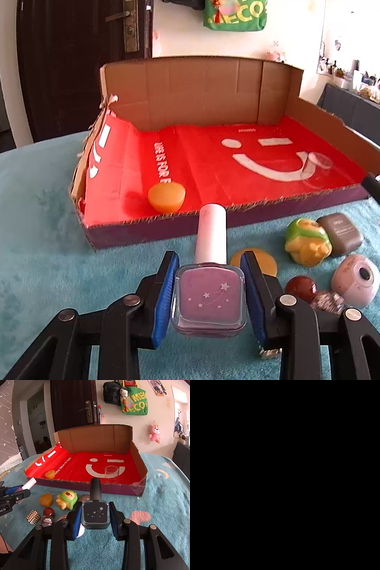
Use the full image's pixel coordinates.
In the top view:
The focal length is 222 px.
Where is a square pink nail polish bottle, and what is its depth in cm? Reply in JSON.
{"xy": [208, 302], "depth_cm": 9.2}
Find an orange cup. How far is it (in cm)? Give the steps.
Position in the image: (166, 197)
Edges: (147, 197), (185, 197)
Span in pixels = 185 - 147 = 38 px
Physical span ≈ 3.7 cm
Distance from the camera = focal length × physical span / span in pixels = 222 × 3.7 / 38 = 21.6 cm
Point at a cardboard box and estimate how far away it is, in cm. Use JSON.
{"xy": [203, 94], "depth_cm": 36.4}
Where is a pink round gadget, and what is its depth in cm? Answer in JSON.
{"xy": [355, 281], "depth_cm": 14.3}
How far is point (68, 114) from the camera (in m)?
0.899
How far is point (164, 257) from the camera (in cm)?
10.9
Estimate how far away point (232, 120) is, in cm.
41.1
